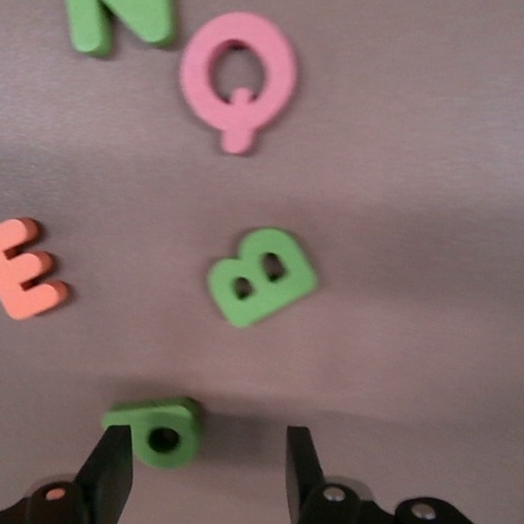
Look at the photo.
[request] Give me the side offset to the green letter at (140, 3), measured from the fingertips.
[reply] Left 0.018 m.
